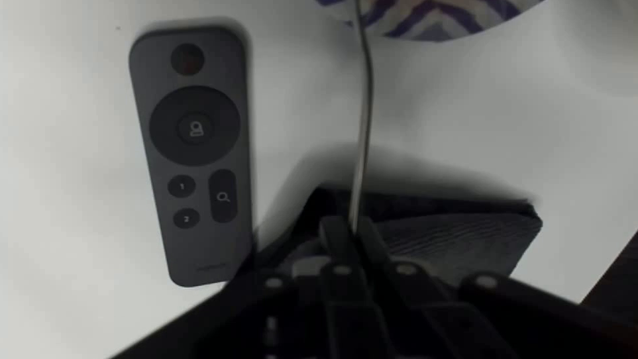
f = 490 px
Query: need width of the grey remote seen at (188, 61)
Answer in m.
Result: 0.05 m
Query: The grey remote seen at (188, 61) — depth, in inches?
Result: 8 in
